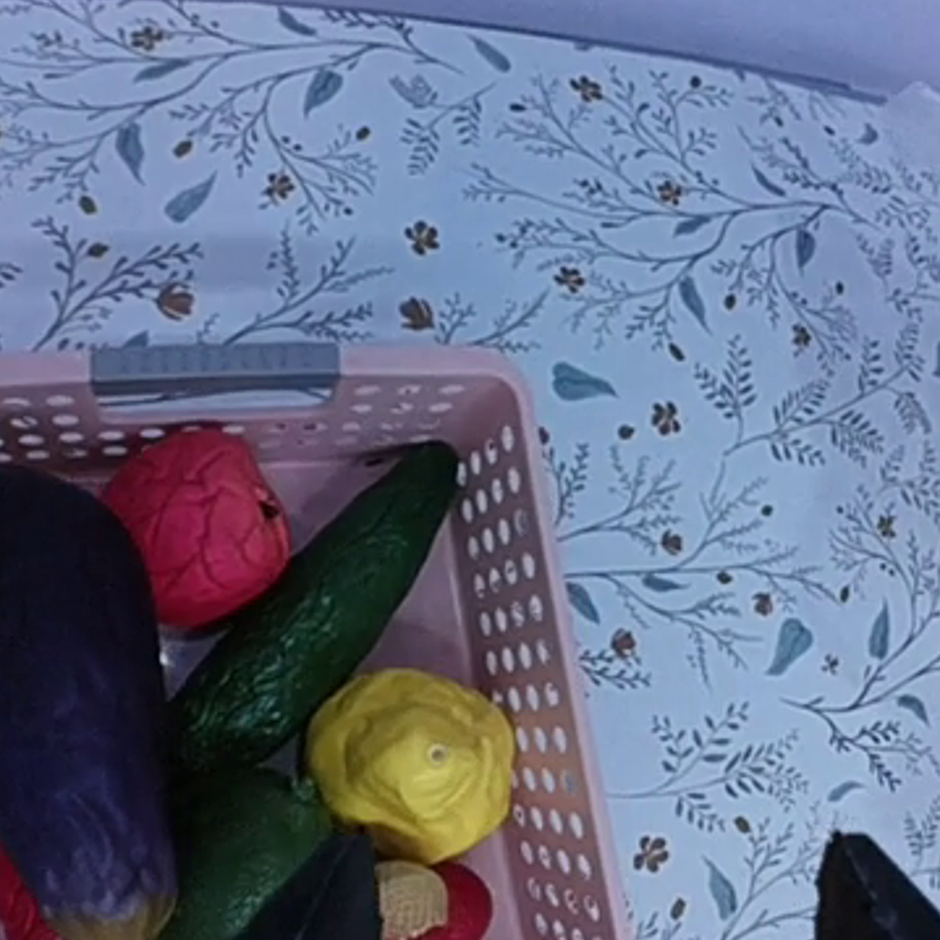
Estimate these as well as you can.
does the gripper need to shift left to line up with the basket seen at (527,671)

Yes.

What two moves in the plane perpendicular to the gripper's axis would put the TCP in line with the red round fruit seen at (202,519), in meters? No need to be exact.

Left: 0.12 m; down: 0.05 m.

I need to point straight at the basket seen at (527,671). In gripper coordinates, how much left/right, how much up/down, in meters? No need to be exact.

Left: 0.02 m; down: 0.12 m.

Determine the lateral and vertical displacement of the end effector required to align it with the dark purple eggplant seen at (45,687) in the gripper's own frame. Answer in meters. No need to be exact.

Left: 0.14 m; down: 0.06 m.

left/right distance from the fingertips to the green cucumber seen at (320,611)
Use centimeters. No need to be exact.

Left: 9 cm.

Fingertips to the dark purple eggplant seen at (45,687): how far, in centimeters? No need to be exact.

17 cm.

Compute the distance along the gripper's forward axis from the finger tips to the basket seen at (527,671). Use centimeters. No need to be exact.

17 cm.

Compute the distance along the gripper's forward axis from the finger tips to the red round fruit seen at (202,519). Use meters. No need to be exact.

0.16 m.

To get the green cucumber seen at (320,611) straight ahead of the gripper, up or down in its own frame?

Down.

